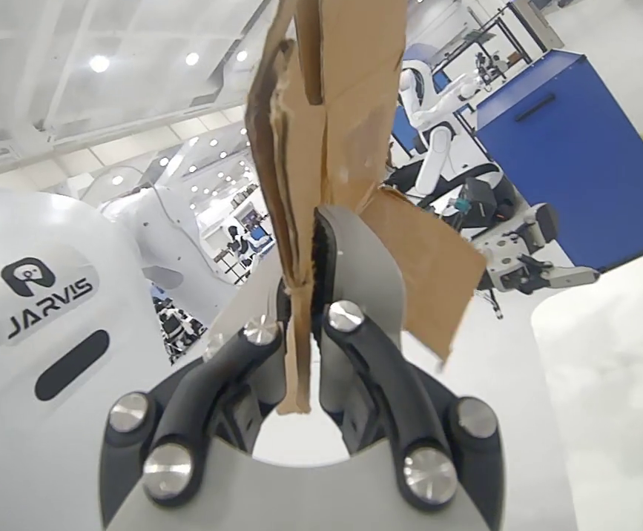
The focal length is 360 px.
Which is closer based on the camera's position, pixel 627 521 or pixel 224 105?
pixel 627 521

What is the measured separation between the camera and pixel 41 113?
4202 millimetres

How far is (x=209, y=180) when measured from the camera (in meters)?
6.09

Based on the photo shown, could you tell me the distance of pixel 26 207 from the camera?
29.3 centimetres

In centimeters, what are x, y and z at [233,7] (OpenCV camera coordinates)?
(-125.4, -384.8, 486.5)

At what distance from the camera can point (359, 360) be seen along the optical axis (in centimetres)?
8.1

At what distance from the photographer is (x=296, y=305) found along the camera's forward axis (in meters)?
0.10

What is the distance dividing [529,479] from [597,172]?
1.24 m

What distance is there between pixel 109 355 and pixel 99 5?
5001 mm

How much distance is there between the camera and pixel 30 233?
0.901 feet

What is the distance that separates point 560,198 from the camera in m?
1.37

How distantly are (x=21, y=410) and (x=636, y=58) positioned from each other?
14.750 ft

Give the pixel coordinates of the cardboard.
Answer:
(328,101)

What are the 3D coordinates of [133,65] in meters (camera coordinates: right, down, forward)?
(-2.589, -2.812, 4.559)

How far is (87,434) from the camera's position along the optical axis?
0.28m

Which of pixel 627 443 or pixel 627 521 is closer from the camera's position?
pixel 627 521

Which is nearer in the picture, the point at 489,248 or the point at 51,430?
the point at 51,430

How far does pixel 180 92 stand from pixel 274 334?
671.8 centimetres
